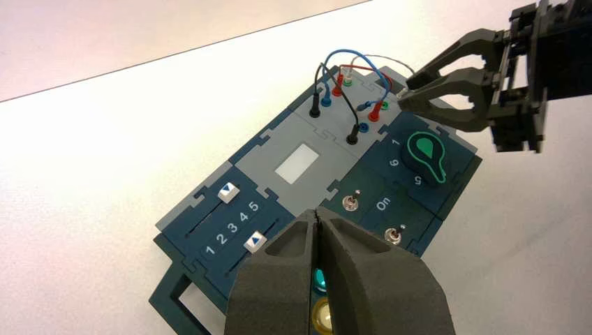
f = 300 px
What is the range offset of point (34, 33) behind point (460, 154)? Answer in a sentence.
It's 0.172 meters deeper.

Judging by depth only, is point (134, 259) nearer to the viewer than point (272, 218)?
no

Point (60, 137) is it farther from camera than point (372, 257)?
yes

